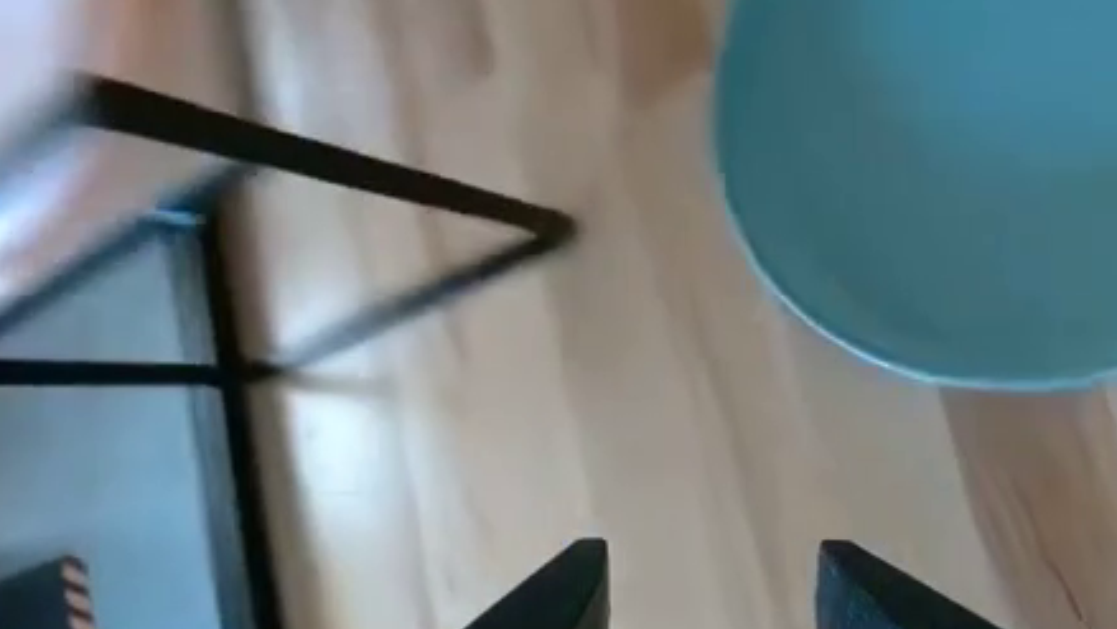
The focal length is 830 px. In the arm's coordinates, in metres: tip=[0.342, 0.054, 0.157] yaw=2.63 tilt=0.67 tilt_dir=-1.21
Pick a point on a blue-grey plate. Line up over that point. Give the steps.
Blue-grey plate: pixel (1054, 159)
Spot straight below the gripper: (969, 524)
Gap right in the picture ≈ 0.028 m
Gap up in the picture ≈ 0.106 m
Picture right, in the arm's axes = (cos(yaw), sin(yaw)) = (cos(2.63), sin(2.63)) = (-0.872, 0.490)
Picture up, in the arm's axes = (-sin(yaw), cos(yaw)) = (-0.490, -0.872)
Move = gap right × picture right + gap up × picture up = 0.028 × (-0.872, 0.490) + 0.106 × (-0.490, -0.872) = (-0.076, -0.079) m
Goal = tip + move = (0.342, 0.054) + (-0.076, -0.079) = (0.266, -0.025) m
Distance to move = √((-0.076)² + (-0.079)²) = 0.110 m
Lined up already (within 0.02 m)? 0.110 ≥ 0.02, so no
